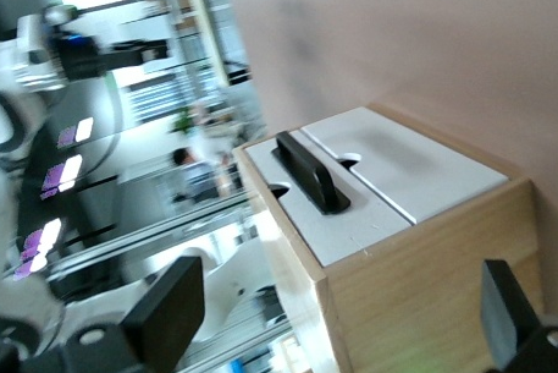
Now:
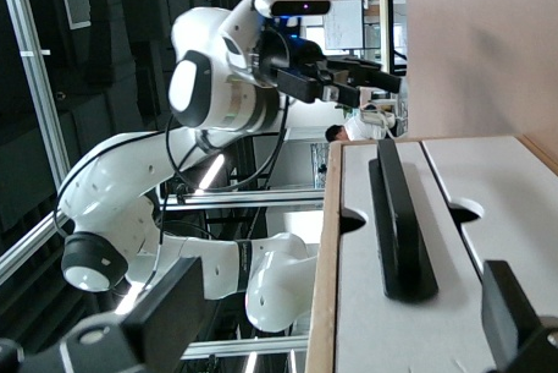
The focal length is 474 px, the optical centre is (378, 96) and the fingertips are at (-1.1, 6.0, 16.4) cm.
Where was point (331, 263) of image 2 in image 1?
[282, 212]
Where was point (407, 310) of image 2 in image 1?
[337, 216]
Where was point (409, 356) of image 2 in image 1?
[348, 233]
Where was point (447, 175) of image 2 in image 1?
[330, 143]
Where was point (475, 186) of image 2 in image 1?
[350, 144]
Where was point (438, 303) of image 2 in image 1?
[353, 208]
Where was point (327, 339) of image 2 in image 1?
[301, 243]
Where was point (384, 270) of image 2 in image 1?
[316, 204]
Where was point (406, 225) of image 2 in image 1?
[323, 173]
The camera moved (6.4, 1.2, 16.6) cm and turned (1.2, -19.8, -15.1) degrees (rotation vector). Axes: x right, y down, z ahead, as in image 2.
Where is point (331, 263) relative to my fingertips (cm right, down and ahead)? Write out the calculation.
In image 1: (282, 212)
Lens distortion: small
With the camera's turn undone = (282, 212) rotated by (-1.2, 19.8, 15.1) degrees = (418, 213)
Parallax in x = 418 - 331 = 87 px
Pixels from centre = 418 - 378 = 40 px
Depth = (focal length * move right - pixels from centre * move ahead) / parallax = (474 * 6.4 - 40 * 16.6) / 87 = (3033.6 - 664) / 87 = 2369.6 / 87 = 27.2 cm
Right of the camera = (x - centre x) * depth / focal length = (331 - 378) * 27.2 / 474 = -2.7 cm
Down from the camera = (y - centre y) * depth / focal length = (263 - 96) * 27.2 / 474 = 9.6 cm
Offset = (right, down, depth) - fingertips = (-2.7, 9.6, 27.2) - (-1.1, 6.0, 16.4) = (-1.6, 3.6, 10.8) cm
Between the fingers? no
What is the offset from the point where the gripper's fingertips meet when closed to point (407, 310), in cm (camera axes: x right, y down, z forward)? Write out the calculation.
In image 1: (337, 216)
Lens distortion: small
With the camera's turn undone = (337, 216) rotated by (-1.2, 19.8, 15.1) degrees = (469, 236)
Parallax in y = 236 - 310 = -74 px
Pixels from centre = 236 - 96 = 140 px
Depth = (focal length * move down - pixels from centre * move ahead) / parallax = (474 * 1.2 - 140 * 16.6) / (-74) = (568.8 - 2324) / (-74) = -1755.2 / (-74) = 23.7 cm
Right of the camera = (x - centre x) * depth / focal length = (407 - 378) * 23.7 / 474 = 1.4 cm
Down from the camera = (y - centre y) * depth / focal length = (310 - 96) * 23.7 / 474 = 10.7 cm
Offset = (right, down, depth) - fingertips = (1.4, 10.7, 23.7) - (-1.1, 6.0, 16.4) = (2.5, 4.7, 7.3) cm
Between the fingers? no
